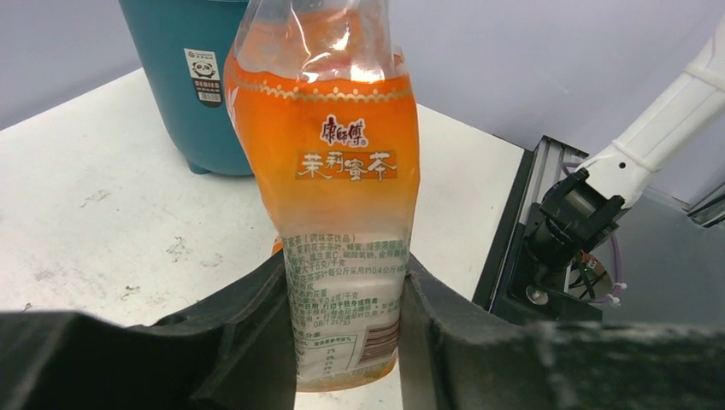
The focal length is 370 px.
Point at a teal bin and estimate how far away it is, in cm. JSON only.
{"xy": [182, 29], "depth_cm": 34.6}
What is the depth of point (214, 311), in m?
0.080
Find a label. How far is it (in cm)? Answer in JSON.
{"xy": [203, 64], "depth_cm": 37.4}
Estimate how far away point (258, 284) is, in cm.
9.8
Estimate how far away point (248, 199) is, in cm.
52.2
